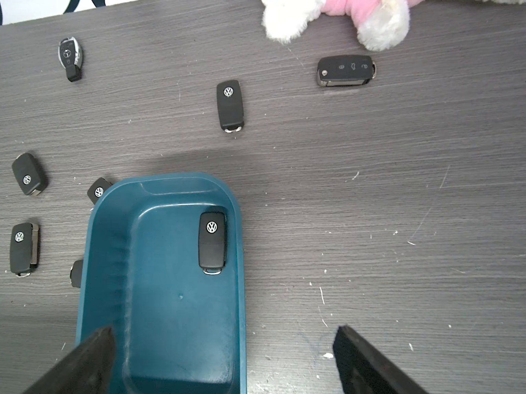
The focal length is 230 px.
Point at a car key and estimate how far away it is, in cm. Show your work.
Position in the image: (342, 70)
Opposite edges: (317, 71), (376, 69)
Span in the image = sqrt((376 - 317)^2 + (71 - 69)^2) = 59 px
Actual span: about 7.1 cm
Depth = focal length * actual span / span in the image = 230 * 7.1 / 59 = 27.7 cm
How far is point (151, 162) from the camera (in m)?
0.329
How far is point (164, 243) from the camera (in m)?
0.295
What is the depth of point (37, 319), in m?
0.313
